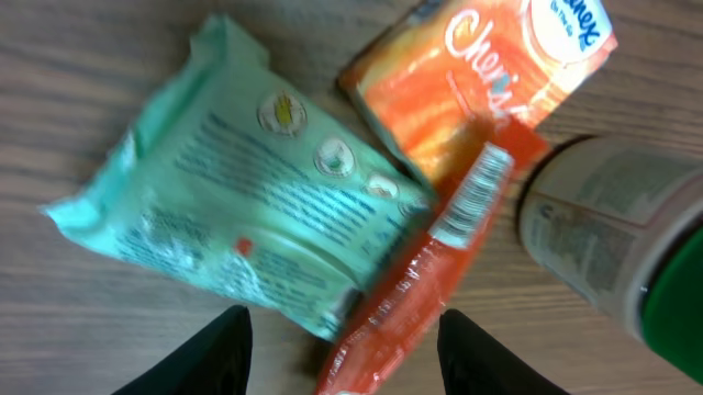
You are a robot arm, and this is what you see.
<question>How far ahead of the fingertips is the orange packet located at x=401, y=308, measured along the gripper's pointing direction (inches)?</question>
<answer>1.0 inches</answer>
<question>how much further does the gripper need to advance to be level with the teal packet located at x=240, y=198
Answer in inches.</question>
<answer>0.7 inches</answer>
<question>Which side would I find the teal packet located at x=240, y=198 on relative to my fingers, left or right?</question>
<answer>left</answer>
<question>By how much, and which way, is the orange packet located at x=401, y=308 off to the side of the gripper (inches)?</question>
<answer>right 0.7 inches</answer>
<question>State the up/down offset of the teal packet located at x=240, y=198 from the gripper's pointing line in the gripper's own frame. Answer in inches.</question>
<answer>up 1.2 inches</answer>
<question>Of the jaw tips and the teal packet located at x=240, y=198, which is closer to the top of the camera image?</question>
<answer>the teal packet located at x=240, y=198</answer>
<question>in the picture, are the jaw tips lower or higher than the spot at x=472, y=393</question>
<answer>higher</answer>
